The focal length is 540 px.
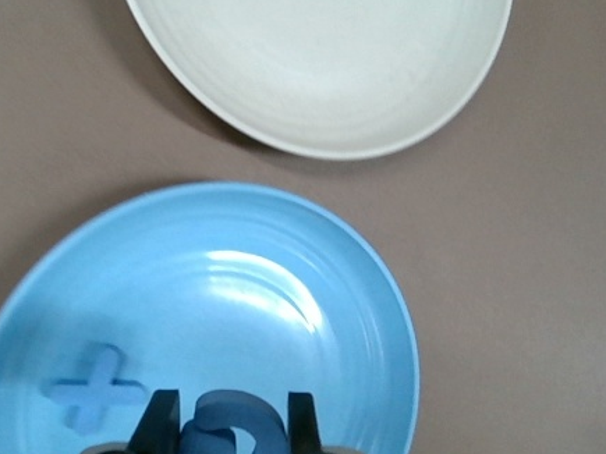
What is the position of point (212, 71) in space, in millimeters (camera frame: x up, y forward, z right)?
(66, 228, -39)

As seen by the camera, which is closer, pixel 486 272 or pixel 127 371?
pixel 127 371

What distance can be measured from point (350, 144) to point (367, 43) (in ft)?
0.174

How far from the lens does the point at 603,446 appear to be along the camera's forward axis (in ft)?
1.205

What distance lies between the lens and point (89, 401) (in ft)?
0.709

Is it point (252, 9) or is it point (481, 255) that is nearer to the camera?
point (252, 9)

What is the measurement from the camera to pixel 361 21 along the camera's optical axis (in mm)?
263

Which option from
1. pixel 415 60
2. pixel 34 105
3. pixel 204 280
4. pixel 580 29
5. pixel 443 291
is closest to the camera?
pixel 34 105

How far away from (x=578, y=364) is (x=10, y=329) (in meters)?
0.328

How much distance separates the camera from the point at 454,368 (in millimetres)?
309

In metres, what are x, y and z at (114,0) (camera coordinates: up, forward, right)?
(0.095, 0.221, -0.079)

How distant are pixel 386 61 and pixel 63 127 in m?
0.154

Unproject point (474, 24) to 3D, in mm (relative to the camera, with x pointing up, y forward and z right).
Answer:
(101, 274, 85)

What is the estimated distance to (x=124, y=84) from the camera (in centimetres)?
22.4

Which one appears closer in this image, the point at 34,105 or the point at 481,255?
the point at 34,105

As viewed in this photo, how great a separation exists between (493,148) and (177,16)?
0.187m

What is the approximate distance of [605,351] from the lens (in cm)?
36.1

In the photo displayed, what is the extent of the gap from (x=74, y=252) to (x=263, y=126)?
0.311 feet

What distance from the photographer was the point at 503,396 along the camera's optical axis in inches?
12.84

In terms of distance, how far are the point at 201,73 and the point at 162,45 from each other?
0.020m

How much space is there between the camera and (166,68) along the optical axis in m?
0.232

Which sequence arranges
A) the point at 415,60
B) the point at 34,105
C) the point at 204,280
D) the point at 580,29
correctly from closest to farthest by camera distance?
the point at 34,105, the point at 204,280, the point at 415,60, the point at 580,29

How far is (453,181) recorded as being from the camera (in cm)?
30.0
